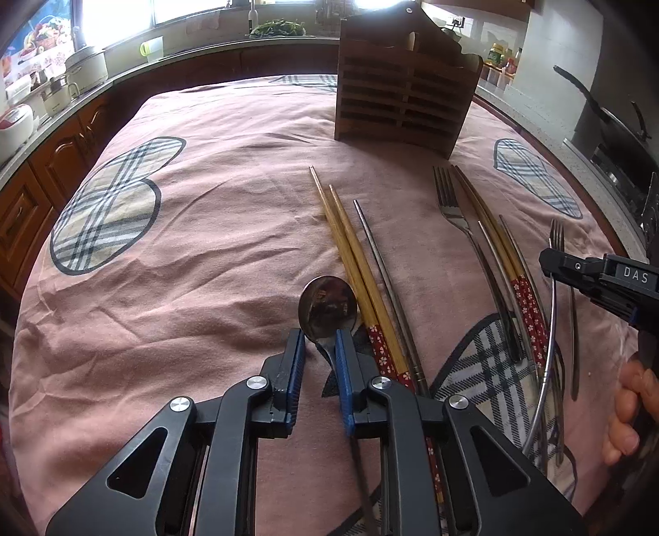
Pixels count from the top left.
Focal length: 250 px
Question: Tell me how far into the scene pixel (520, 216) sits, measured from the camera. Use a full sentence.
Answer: Along the camera's viewing axis, pixel (520, 216) is 8.0 in out.

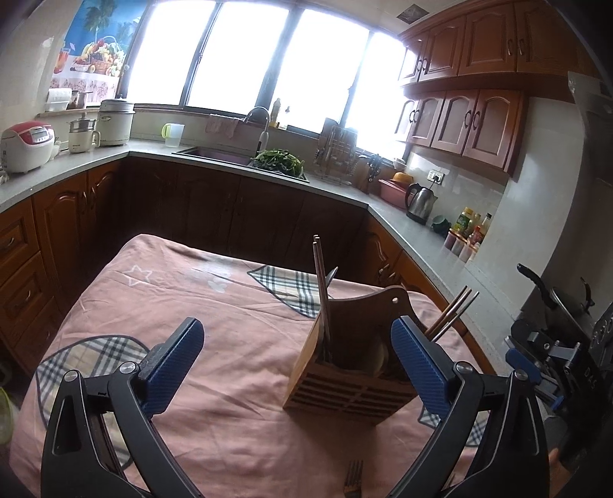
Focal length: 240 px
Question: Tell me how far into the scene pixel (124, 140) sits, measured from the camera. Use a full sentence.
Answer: Along the camera's viewing axis, pixel (124, 140) is 43.0 in out.

